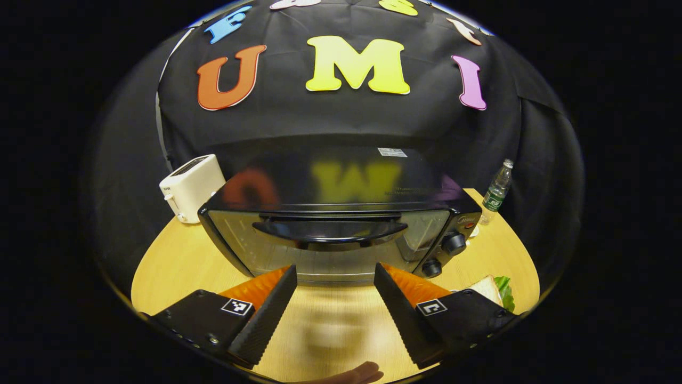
Prompt: Next: the point at <238, 247> or the point at <290, 99>, which is closer to the camera?
Response: Should be the point at <238, 247>.

Prompt: What's the distance from my viewpoint to the point at <203, 205>?
Response: 142 mm or so.

Prompt: how far away is the point at <310, 122> from the camera in this shot
Response: Maybe 467 mm.

Prompt: Find the depth of the point at <442, 193>.
Response: Maybe 160 mm.

